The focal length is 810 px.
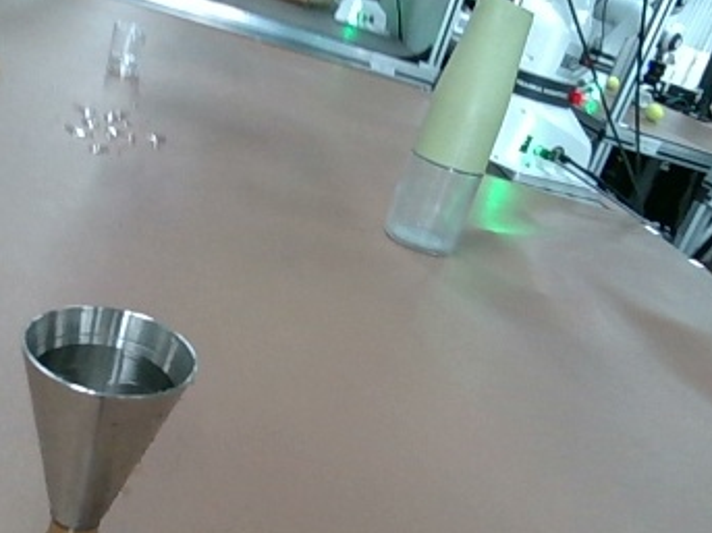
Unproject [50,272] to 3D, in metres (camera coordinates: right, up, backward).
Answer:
(-0.192, -0.004, -0.488)

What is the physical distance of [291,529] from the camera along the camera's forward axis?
0.34 metres

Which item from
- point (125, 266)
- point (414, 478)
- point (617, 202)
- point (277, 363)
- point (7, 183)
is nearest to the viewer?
point (414, 478)

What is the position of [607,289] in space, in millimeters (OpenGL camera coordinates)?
(255, -24, -855)

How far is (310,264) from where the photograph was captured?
64.5 cm

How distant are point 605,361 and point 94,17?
1190 mm

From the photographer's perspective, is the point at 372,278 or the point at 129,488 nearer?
the point at 129,488

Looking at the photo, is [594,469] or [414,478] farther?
[594,469]

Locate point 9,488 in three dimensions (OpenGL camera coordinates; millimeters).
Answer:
(-139, -89, -307)

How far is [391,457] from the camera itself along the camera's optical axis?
1.394 ft

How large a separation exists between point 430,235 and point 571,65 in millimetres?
611

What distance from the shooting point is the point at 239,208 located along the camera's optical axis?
72.1 cm

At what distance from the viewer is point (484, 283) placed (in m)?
0.75

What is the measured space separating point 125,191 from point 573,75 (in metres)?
0.82

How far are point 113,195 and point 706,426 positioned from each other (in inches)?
19.14

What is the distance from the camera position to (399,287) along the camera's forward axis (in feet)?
2.18

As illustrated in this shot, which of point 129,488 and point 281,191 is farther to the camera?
point 281,191

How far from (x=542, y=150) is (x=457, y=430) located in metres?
0.86

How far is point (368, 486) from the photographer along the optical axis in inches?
15.52

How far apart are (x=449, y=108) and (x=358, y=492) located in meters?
0.44

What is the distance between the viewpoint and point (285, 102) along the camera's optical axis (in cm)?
126.7

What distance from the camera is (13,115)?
76.4 centimetres

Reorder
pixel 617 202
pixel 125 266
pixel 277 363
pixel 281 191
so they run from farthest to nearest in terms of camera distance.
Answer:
pixel 617 202 → pixel 281 191 → pixel 125 266 → pixel 277 363
